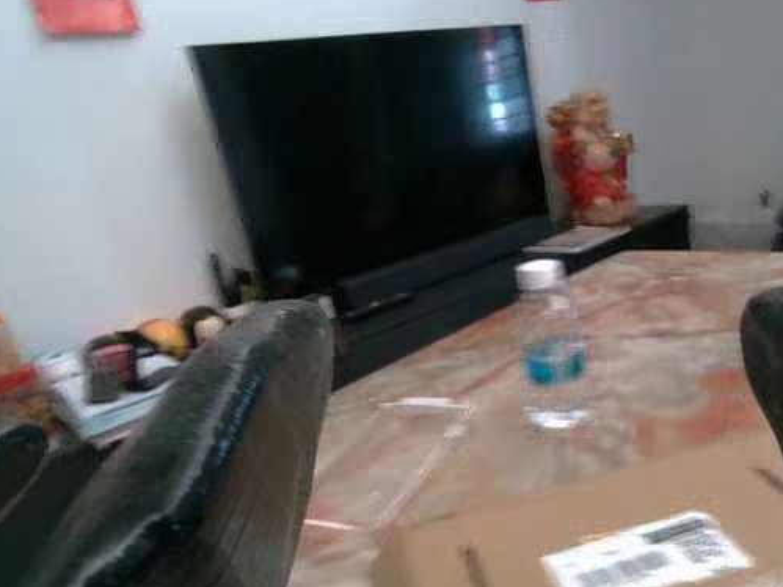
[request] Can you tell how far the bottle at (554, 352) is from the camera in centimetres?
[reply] 49.7 centimetres.
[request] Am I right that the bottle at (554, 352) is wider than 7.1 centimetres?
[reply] Nope.
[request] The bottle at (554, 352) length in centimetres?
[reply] It measures roughly 13.7 centimetres.
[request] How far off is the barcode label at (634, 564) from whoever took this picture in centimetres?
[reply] About 34.0 centimetres.
